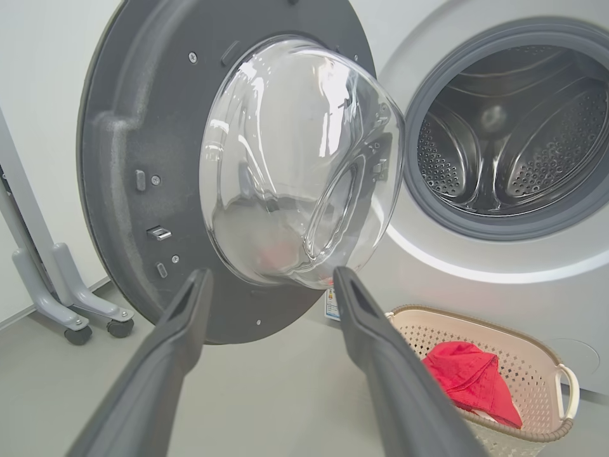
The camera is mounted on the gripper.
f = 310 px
[request] Which is closer to the camera if you compare the surface at (x=543, y=63) and the surface at (x=473, y=402)? Return JSON.
[reply] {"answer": "surface at (x=473, y=402)"}
[request] How far would I have to move to get from the surface at (x=291, y=340) to the surface at (x=345, y=421) in a straight line in centimetres? Roughly is fine. Return JSON.
[reply] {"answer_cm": 18}
[request] The surface at (x=314, y=439) and the surface at (x=291, y=340): which is further from the camera? Return JSON.
[reply] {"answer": "surface at (x=291, y=340)"}
